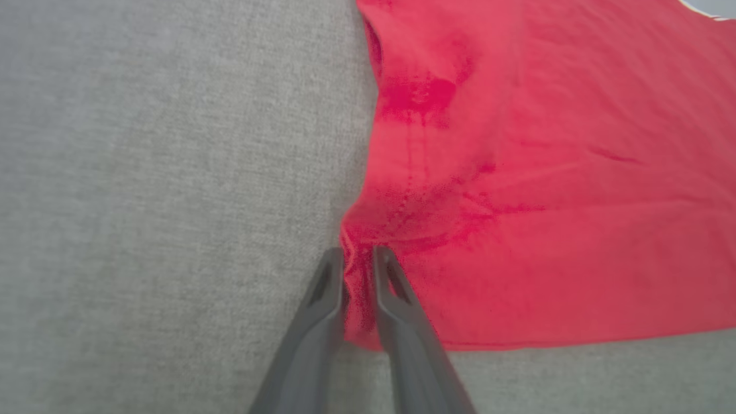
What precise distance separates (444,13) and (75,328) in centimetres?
16.8

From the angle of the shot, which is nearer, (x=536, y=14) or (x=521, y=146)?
(x=521, y=146)

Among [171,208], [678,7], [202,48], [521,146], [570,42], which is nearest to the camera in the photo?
[171,208]

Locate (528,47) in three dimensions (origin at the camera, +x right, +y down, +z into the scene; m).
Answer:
(0.078, -0.078, 0.164)

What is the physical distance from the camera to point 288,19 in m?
0.130

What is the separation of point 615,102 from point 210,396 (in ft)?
0.698

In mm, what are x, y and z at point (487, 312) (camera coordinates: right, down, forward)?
(41, 36, 108)

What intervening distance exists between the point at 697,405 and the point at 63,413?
0.737 feet

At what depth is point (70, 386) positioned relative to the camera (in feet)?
0.236

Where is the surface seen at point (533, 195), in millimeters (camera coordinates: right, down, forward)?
(65, -4, 128)

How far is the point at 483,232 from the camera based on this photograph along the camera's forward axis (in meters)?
0.117

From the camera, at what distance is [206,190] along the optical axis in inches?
3.75

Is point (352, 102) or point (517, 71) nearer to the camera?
point (352, 102)

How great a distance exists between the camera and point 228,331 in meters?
0.085

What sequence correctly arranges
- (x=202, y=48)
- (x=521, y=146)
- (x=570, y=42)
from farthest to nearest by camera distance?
(x=570, y=42) > (x=521, y=146) > (x=202, y=48)

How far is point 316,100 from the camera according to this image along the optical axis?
0.385 ft

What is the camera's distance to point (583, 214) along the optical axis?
0.436 ft

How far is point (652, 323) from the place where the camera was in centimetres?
12.8

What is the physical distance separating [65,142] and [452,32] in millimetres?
140

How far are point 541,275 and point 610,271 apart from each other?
0.117ft

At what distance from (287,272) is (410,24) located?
113 mm

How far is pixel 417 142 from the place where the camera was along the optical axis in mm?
119

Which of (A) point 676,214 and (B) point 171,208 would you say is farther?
(A) point 676,214
